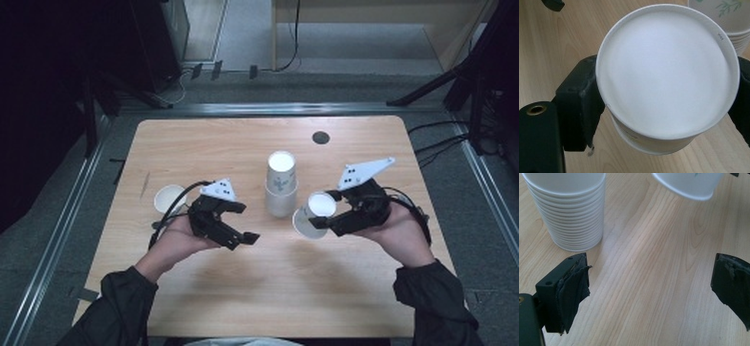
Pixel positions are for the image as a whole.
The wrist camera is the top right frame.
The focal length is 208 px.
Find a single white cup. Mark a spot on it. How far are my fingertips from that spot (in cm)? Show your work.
Where the fingertips would meet: pixel (662, 69), depth: about 11.2 cm
Single white cup: pixel (668, 73), depth: about 8.2 cm
Ahead = object depth - fingertip depth = 8.2 - 11.2 = -3.0 cm
Right of the fingertips: about 0.0 cm
Down from the fingertips: about -0.1 cm
Total distance = sqrt(ahead^2 + right^2 + down^2) = sqrt((-3.0)^2 + 0.0^2 + (-0.1)^2) = 3.0 cm
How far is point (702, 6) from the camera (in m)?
0.176
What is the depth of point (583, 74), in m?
0.079
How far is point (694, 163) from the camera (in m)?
0.218
